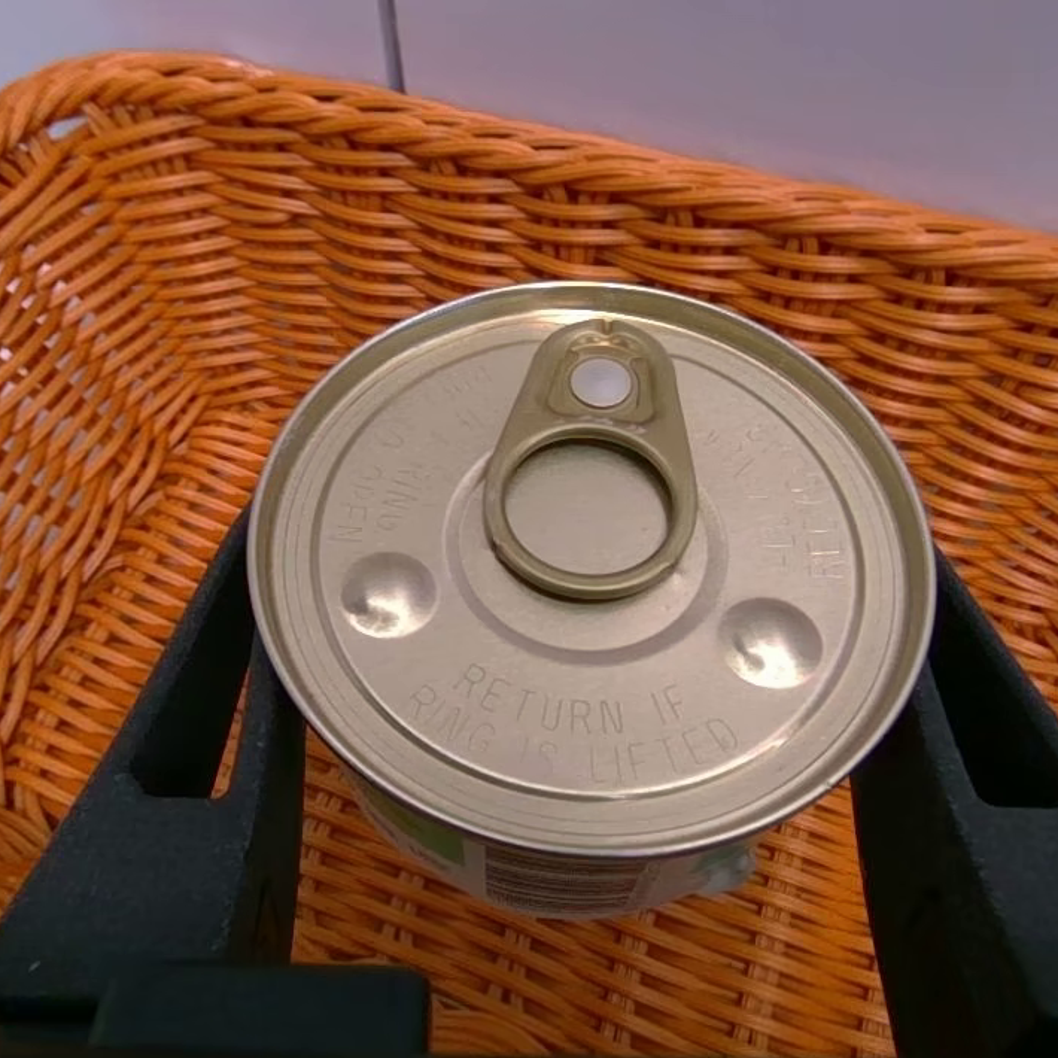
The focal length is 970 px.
- true width of the gold pull-tab lid (cm): 2.0
- the gold pull-tab lid z-depth (cm): 10.2
